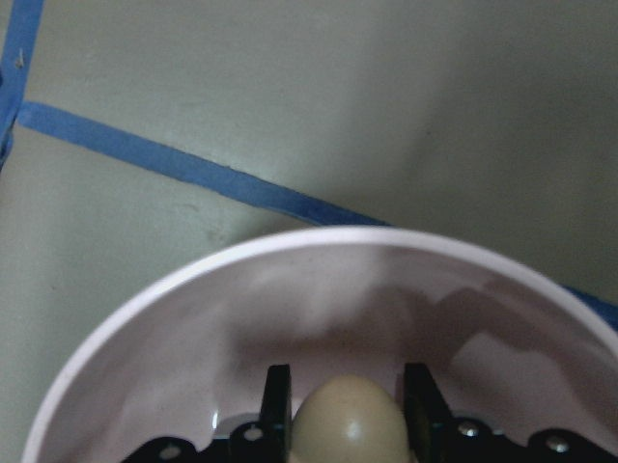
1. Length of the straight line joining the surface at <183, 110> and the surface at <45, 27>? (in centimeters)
5.3 centimeters
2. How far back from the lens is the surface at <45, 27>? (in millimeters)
149 millimeters
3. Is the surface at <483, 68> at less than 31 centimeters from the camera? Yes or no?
Yes
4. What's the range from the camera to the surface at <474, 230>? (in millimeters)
159 millimeters
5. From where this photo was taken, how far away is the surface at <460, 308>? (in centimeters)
13.5 centimeters
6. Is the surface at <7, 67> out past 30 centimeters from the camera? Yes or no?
No
